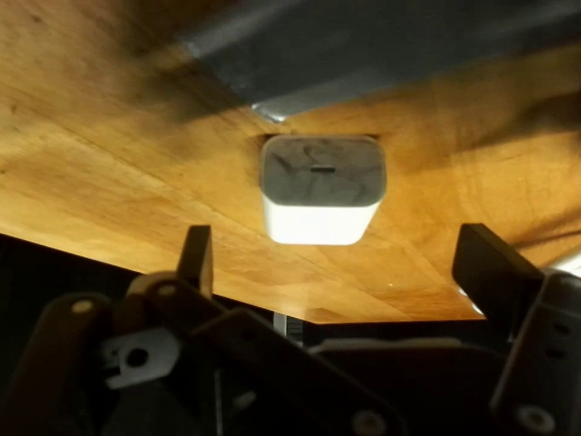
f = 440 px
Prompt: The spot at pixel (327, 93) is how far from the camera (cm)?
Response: 13.4 centimetres or so.

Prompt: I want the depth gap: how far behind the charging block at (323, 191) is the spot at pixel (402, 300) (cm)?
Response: The gap is 30.9 centimetres.

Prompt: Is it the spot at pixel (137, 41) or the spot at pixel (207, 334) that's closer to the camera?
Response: Should be the spot at pixel (207, 334).

